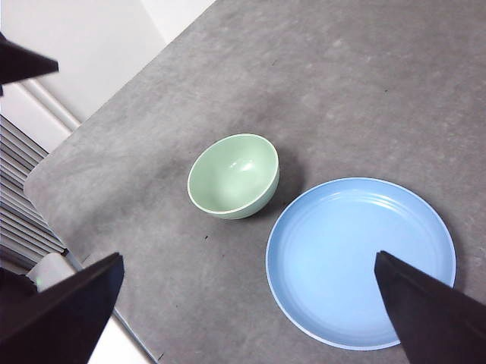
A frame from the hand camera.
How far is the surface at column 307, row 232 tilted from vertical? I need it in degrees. 85°
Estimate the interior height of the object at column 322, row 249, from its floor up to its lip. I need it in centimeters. 1.7cm
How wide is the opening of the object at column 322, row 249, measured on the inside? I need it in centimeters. 18.8cm
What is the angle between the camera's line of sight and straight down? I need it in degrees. 41°
